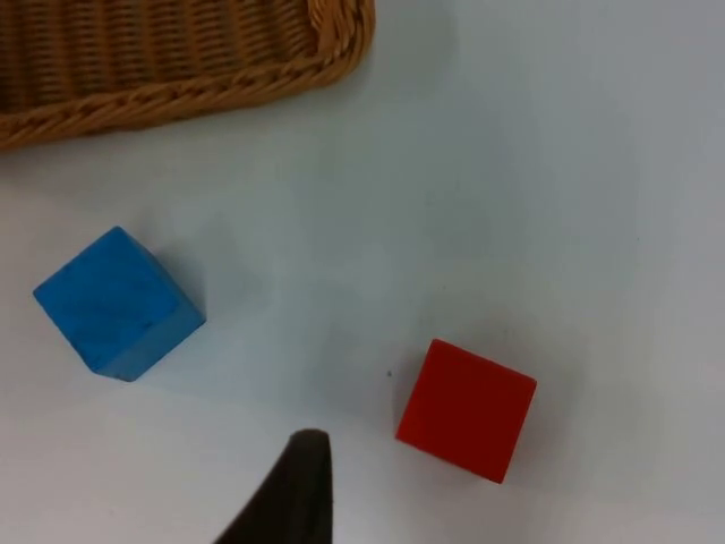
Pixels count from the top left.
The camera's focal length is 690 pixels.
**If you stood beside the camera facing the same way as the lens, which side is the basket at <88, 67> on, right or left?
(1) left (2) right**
(1)

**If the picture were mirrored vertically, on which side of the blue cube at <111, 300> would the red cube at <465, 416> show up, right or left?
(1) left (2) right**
(2)

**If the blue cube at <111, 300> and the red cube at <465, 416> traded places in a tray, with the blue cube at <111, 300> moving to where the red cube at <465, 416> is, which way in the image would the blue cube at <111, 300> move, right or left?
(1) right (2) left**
(1)

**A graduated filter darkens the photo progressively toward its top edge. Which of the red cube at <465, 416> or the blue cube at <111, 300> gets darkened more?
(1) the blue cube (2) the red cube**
(1)

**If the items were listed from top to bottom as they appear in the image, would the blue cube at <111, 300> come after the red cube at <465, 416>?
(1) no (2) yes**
(1)

